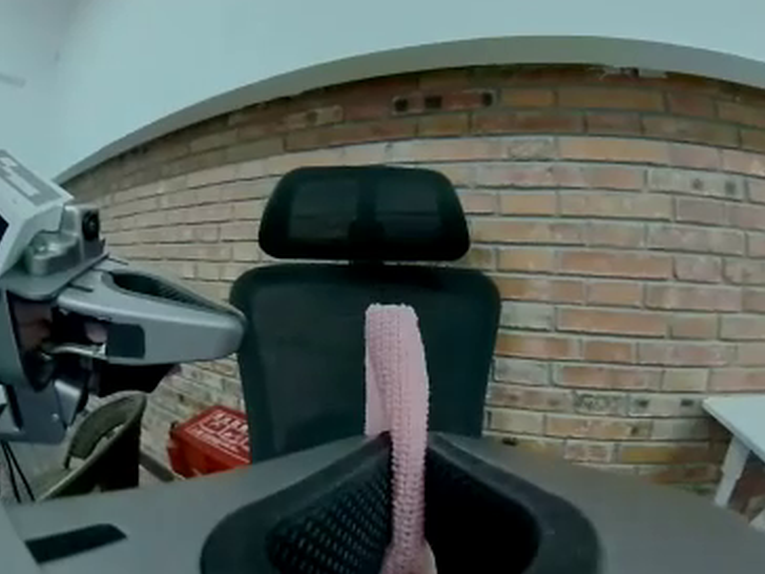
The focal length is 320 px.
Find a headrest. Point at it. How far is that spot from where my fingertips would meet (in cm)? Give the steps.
Where the fingertips would meet: pixel (388, 424), depth ≈ 10.7 cm
Headrest: pixel (326, 213), depth ≈ 55.2 cm
Forward = object depth - fingertip depth = 55.2 - 10.7 = 44.5 cm
Right of the fingertips ≈ -13.9 cm
Down from the fingertips ≈ -16.3 cm
Distance = √(forward² + right² + down²) = √(44.5² + (-13.9)² + (-16.3)²) = 49.4 cm
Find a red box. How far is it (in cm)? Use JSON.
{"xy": [204, 444], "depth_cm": 72.2}
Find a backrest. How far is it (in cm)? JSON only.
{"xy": [303, 352], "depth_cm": 59.6}
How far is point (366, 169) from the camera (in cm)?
58.3
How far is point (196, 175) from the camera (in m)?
0.933
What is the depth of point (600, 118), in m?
0.607
